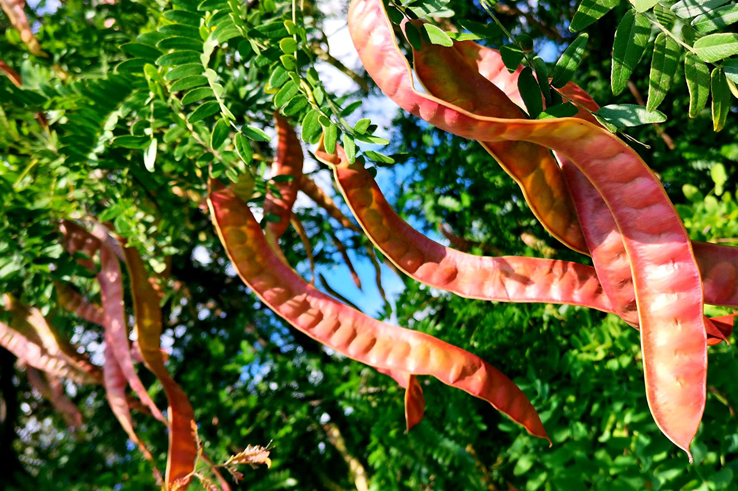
far object the twisted seed pod at column 356, row 323 vs the green leaflet at column 628, row 48: twisted seed pod
range offset the spot at pixel column 188, row 77 behind the spot at pixel column 667, row 363 (centimeters): 12.5
the spot at pixel column 667, row 289 depth estimate (centimeters): 37.3
camera range to the spot at pixel column 651, row 253 (centimeters): 37.4
the green leaflet at column 628, row 48 → the twisted seed pod at column 356, row 323 length (centimeters): 20.0
